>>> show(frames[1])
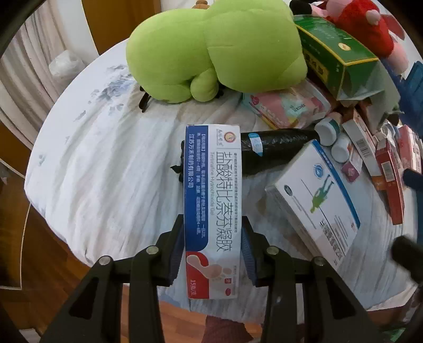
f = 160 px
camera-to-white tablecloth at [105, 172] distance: 171 millimeters.
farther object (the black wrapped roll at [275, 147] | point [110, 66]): Point [110, 66].
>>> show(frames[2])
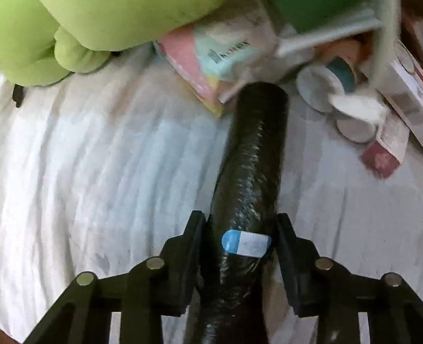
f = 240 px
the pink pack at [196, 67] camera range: 152 millimeters.
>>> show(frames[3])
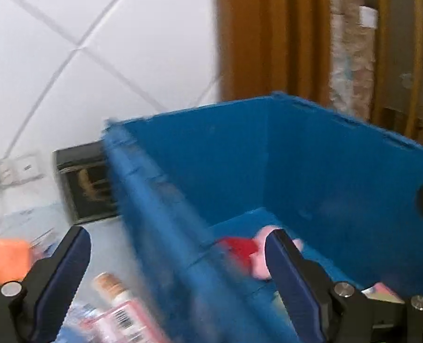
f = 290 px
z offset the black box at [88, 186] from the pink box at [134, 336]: 284 millimeters.
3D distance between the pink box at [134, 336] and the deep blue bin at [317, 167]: 466 millimeters.
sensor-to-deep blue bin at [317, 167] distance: 580 millimeters.
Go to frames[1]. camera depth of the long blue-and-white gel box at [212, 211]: 102 millimeters.
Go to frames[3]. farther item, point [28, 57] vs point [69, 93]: Point [69, 93].
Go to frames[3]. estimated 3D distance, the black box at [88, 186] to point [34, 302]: 632 millimeters.
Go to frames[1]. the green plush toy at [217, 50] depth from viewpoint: 119 millimeters.
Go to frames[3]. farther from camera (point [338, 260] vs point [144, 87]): Point [144, 87].
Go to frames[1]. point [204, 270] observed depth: 98 millimeters.
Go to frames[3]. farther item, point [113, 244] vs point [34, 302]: Point [113, 244].
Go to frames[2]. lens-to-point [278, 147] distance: 125 millimeters.
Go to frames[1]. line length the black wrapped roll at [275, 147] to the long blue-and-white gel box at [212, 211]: 96 millimeters.
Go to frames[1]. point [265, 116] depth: 192 millimeters.
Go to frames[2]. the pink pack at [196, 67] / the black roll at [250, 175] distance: 87 millimeters.
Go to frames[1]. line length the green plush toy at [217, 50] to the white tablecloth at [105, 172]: 185 millimeters.
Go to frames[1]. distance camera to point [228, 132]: 107 millimeters.
